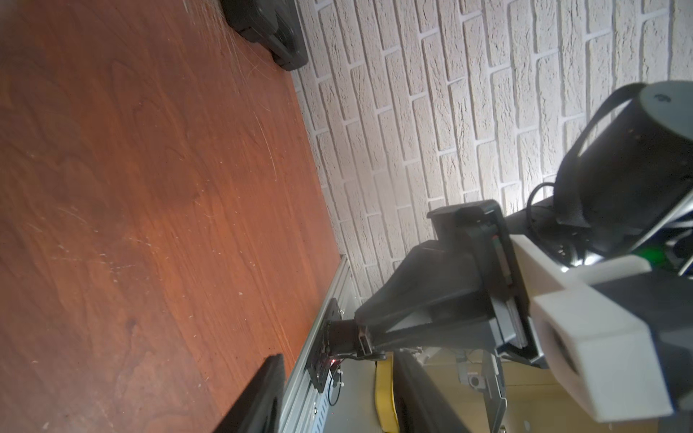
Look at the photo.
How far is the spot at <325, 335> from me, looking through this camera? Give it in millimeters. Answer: Maybe 500 mm.
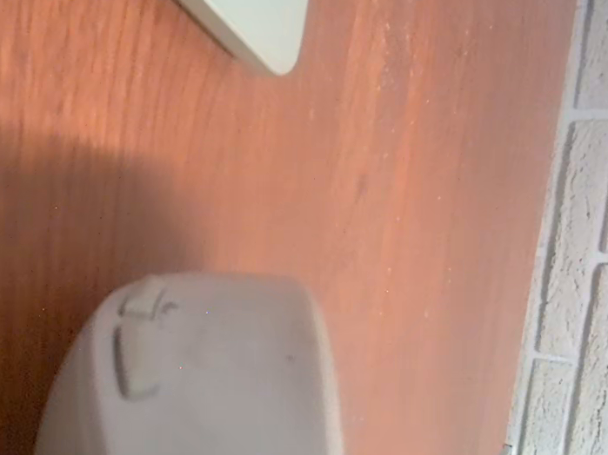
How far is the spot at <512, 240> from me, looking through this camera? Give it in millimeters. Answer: Maybe 570 mm.
